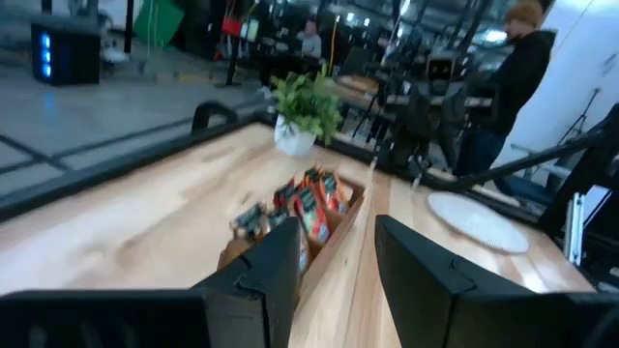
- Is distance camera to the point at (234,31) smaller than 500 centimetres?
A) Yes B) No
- A)
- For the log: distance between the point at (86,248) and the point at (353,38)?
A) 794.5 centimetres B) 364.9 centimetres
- B)
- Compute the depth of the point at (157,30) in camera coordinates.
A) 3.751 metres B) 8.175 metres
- A)
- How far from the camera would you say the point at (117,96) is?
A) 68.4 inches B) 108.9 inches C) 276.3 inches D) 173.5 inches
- B)
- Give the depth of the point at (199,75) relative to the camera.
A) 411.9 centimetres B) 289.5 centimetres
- A)
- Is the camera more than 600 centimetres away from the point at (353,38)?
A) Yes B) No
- B)
